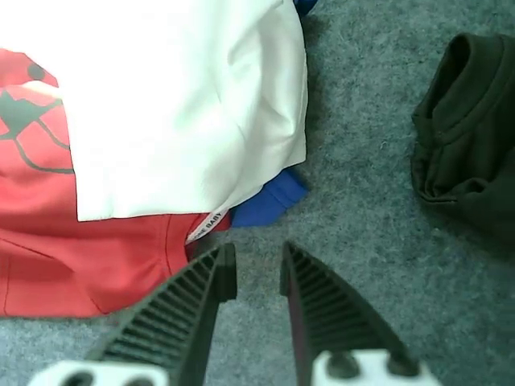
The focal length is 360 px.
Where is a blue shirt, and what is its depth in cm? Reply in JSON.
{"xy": [269, 202], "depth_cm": 23.3}
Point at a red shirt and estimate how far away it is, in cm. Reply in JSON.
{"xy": [81, 257], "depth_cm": 22.4}
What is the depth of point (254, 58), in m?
0.176
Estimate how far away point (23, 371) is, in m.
0.266
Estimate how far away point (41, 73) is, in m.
0.212
